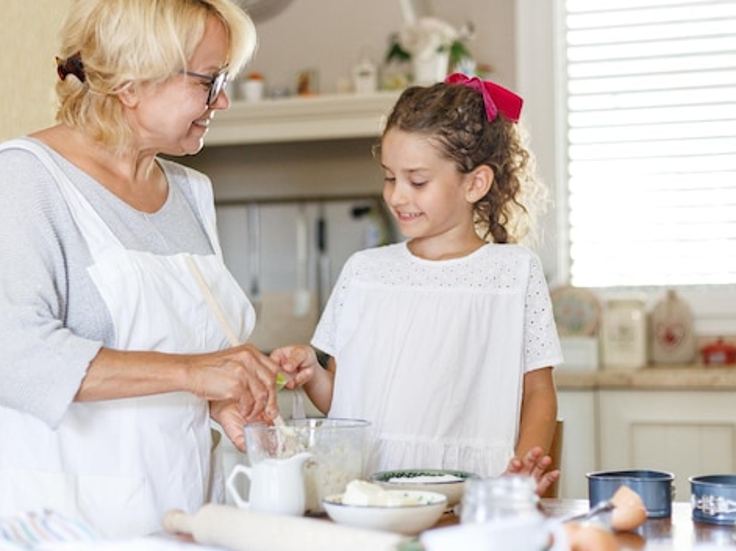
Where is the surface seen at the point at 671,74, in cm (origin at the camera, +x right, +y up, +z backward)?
(92, 61, -384)

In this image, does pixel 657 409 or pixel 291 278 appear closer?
pixel 657 409

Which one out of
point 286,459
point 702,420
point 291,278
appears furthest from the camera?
point 291,278

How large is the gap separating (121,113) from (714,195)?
245 cm

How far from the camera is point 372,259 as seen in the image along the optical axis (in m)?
2.10

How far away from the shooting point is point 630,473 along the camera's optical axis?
147 cm

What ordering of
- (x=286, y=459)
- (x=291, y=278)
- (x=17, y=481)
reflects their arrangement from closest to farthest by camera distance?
(x=286, y=459), (x=17, y=481), (x=291, y=278)

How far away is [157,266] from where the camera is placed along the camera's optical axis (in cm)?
172

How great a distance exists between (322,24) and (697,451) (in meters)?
1.79

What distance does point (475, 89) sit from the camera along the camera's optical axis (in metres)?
2.11

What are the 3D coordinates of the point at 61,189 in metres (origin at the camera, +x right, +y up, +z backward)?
(-0.40, 0.11, -1.65)

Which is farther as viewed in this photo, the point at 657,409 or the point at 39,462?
the point at 657,409

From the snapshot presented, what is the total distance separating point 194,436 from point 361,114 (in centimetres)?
219

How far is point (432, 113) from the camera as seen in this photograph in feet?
6.66

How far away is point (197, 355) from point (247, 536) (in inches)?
16.1

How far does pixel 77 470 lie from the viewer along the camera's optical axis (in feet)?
5.42

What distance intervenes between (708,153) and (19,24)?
206 cm

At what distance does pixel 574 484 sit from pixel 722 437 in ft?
1.36

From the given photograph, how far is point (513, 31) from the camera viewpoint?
157 inches

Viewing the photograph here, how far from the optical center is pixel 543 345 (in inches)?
78.1

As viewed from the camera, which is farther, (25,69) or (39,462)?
(25,69)

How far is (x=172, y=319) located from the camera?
171 cm

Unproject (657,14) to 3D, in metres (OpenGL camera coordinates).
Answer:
(0.88, 0.80, -3.84)
